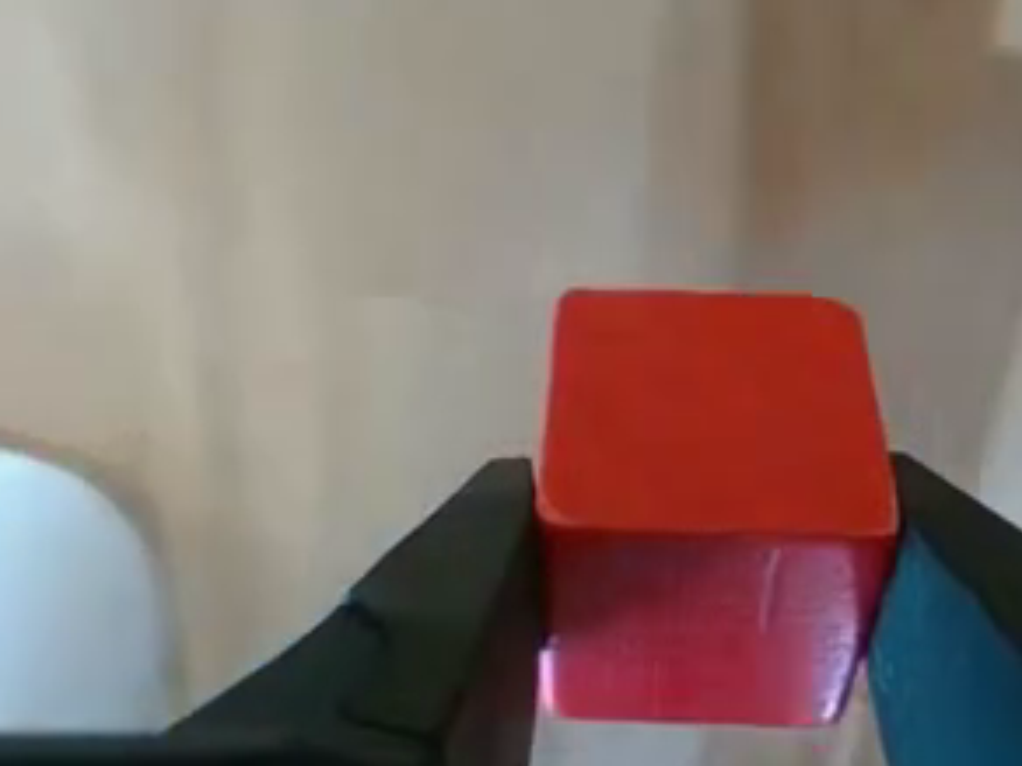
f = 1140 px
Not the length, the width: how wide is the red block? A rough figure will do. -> roughly 28 mm
